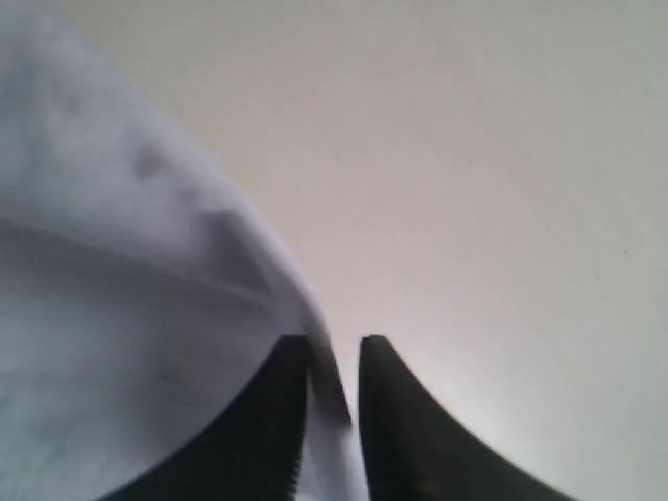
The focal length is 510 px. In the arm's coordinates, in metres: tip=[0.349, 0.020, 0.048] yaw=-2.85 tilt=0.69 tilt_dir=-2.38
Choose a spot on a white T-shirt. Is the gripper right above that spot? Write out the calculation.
White T-shirt: pixel (115, 312)
Going straight down, the gripper lands at: (200, 308)
Error right in the picture ≈ -0.028 m
Error up in the picture ≈ 0.002 m
Picture right, in the arm's axes = (cos(yaw), sin(yaw)) = (cos(-2.85), sin(-2.85)) = (-0.958, -0.287)
Picture up, in the arm's axes = (-sin(yaw), cos(yaw)) = (0.287, -0.958)
Move = error right × picture right + error up × picture up = -0.028 × (-0.958, -0.287) + 0.002 × (0.287, -0.958) = (0.027, 0.006) m
Goal = tip + move = (0.349, 0.020) + (0.027, 0.006) = (0.376, 0.026) m
Distance to move = √(0.027² + 0.006²) = 0.028 m
Lined up (within 0.02 m)? 0.028 ≥ 0.02, so no
